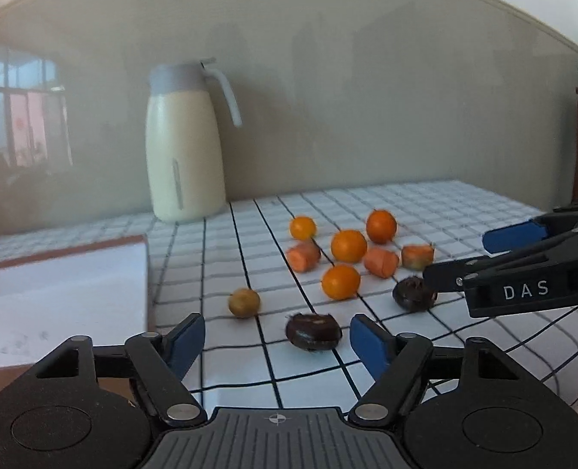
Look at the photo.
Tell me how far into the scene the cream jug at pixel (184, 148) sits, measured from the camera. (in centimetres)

47.9 centimetres

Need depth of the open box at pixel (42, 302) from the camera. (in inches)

10.6 inches

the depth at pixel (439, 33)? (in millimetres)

623 millimetres

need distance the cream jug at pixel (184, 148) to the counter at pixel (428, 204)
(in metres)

0.442 metres

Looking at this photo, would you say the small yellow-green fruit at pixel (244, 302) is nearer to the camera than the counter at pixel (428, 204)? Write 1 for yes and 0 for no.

1

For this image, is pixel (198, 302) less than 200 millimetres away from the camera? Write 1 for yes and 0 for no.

0

